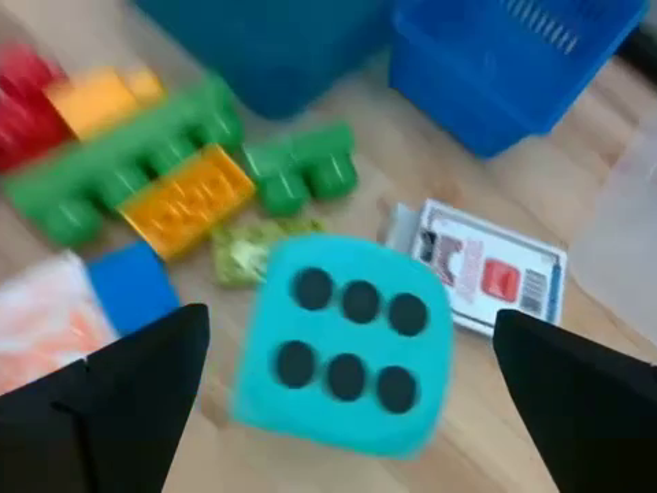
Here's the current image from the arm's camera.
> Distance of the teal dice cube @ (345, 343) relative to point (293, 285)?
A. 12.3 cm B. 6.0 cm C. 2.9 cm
C. 2.9 cm
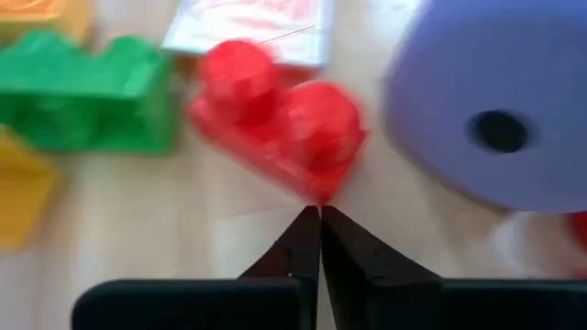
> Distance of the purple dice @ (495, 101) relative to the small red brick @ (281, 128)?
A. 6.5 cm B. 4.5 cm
A. 6.5 cm
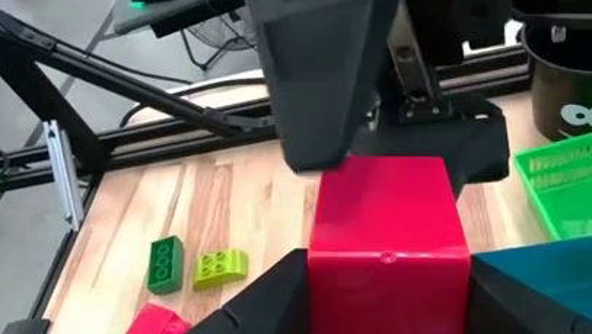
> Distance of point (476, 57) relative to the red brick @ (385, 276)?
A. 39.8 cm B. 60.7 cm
B. 60.7 cm
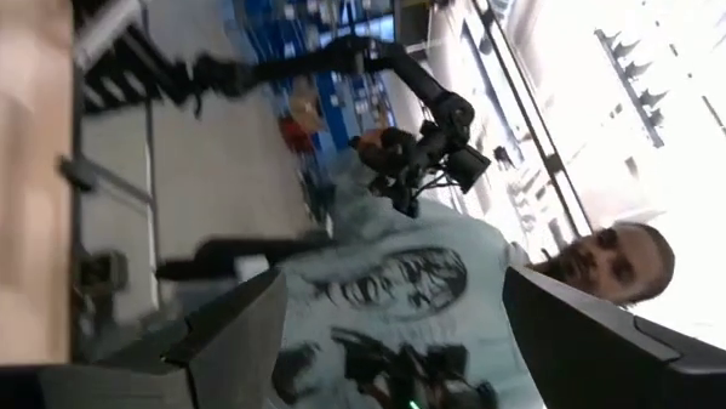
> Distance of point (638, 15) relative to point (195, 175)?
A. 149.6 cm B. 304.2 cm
B. 304.2 cm
